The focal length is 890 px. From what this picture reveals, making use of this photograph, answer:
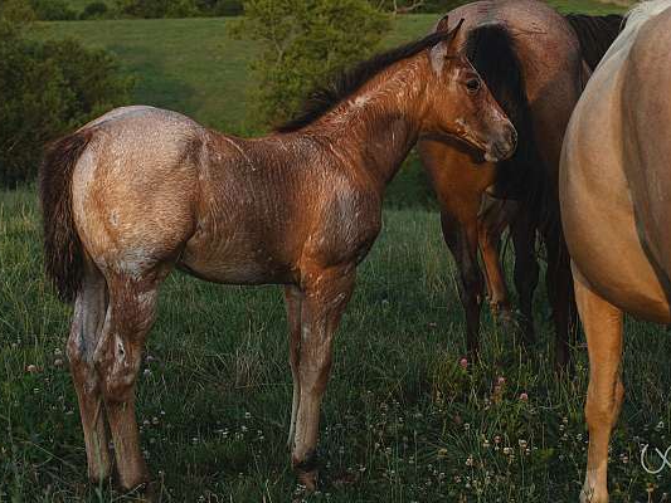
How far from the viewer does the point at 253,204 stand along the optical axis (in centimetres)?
340

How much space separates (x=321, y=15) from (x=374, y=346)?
32.1 metres

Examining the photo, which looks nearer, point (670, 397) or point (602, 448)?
point (602, 448)

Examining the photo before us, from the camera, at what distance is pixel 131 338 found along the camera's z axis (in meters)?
3.23

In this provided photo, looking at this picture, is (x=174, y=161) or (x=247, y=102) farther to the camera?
(x=247, y=102)

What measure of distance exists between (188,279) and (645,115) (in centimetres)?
442

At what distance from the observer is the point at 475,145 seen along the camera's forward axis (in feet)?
13.5

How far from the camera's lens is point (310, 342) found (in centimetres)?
365

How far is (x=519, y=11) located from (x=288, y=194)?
2584 mm

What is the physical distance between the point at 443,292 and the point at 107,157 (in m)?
3.61

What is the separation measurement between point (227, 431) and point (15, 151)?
2106 cm

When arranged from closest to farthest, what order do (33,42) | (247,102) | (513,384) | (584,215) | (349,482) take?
(584,215) → (349,482) → (513,384) → (33,42) → (247,102)

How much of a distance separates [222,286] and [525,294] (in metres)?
2.10

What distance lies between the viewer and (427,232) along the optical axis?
936cm

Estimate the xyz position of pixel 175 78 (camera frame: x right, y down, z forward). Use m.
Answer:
(-6.71, -7.27, 37.23)

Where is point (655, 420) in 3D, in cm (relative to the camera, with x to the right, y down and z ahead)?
(145, 77, 399)

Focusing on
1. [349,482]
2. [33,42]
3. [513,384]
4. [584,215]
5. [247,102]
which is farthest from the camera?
[247,102]

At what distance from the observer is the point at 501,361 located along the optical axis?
4.88 meters

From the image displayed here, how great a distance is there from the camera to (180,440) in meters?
3.83

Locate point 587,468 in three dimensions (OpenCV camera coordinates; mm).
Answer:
(990, 854, 3476)

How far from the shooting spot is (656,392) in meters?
4.24

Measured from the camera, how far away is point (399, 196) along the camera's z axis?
26.3 m
